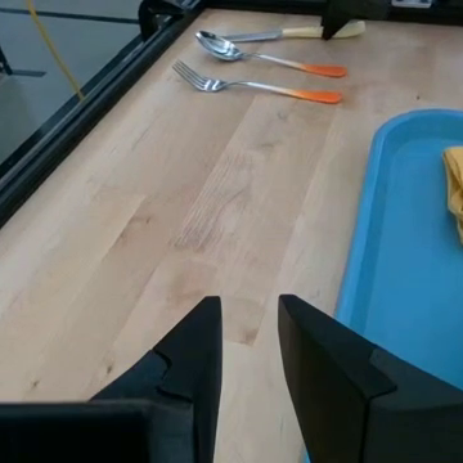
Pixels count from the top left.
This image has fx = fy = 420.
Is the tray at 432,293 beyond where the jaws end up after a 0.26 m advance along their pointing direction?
no
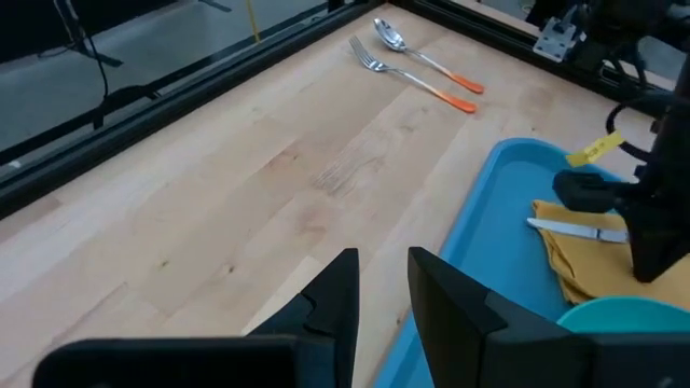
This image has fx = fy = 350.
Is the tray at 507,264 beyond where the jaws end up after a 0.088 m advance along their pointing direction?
yes
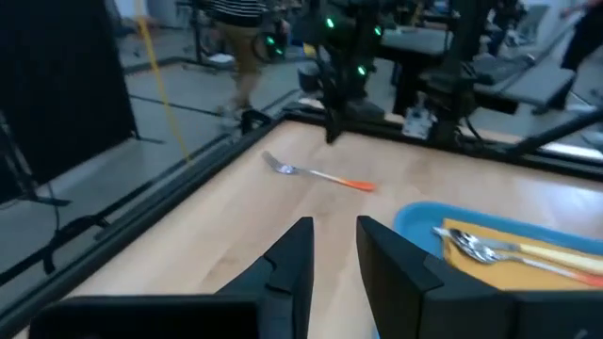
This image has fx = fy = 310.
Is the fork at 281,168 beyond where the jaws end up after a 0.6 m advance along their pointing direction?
no
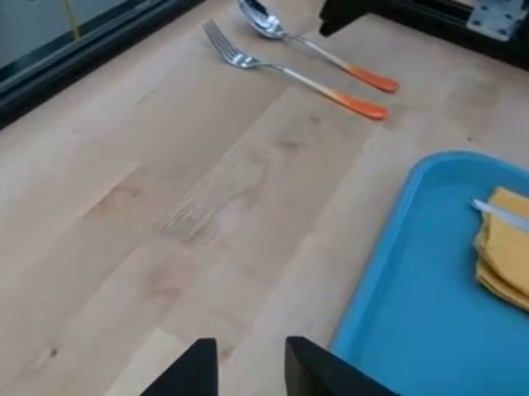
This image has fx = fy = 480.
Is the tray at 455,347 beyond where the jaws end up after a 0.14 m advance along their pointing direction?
yes
